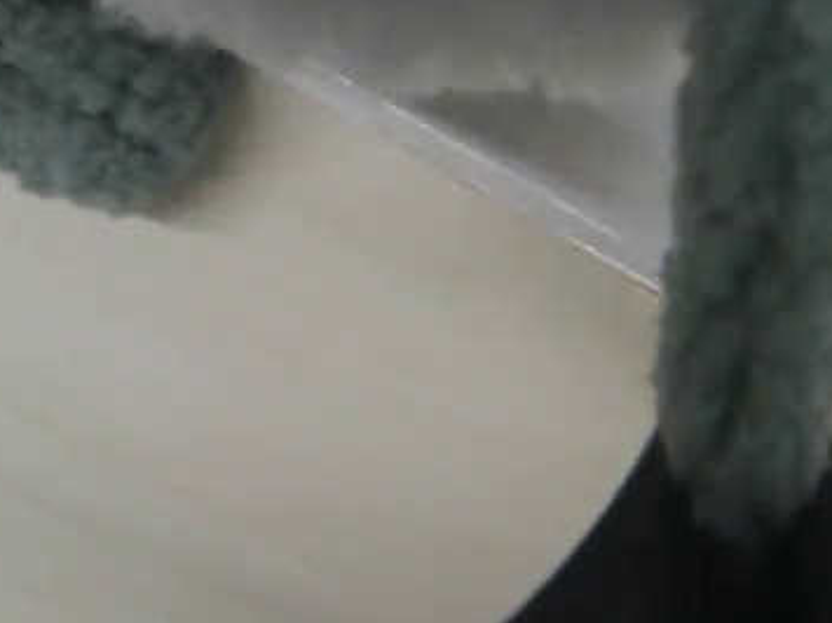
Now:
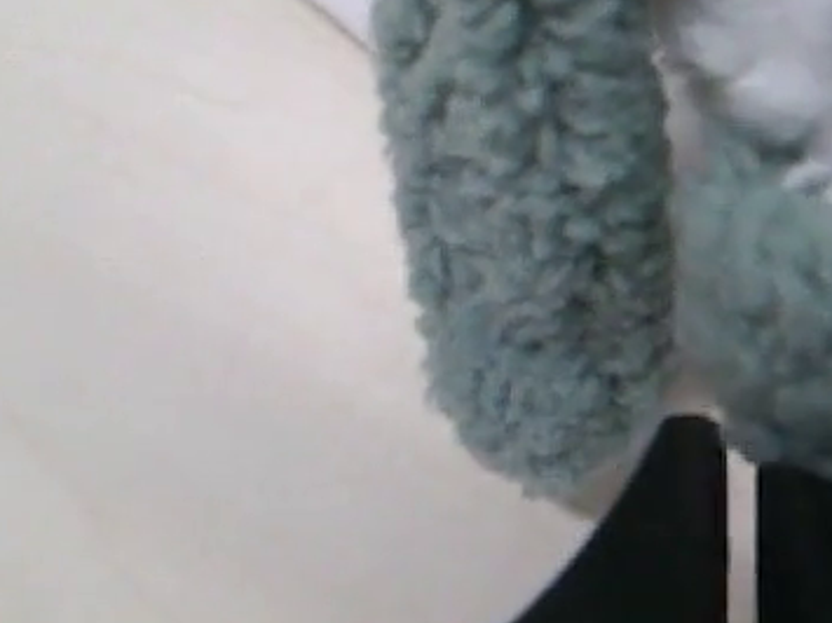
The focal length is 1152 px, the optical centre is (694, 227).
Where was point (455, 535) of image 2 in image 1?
[8, 275]
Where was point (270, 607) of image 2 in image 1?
out of view
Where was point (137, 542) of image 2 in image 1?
out of view
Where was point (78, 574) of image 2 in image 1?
out of view
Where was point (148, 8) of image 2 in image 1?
out of view
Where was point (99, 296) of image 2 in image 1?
out of view
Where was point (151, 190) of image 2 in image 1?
out of view
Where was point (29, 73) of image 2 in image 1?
out of view
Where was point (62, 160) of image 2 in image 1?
out of view
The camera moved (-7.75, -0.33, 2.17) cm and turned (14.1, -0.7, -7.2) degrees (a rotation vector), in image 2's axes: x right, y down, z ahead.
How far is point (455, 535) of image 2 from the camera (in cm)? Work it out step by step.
Match in image 1: (8, 275)
Lens distortion: too large to triangulate
Depth: about 16.1 cm
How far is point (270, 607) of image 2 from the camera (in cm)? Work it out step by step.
Match in image 1: out of view, so can't triangulate
Depth: about 16.1 cm
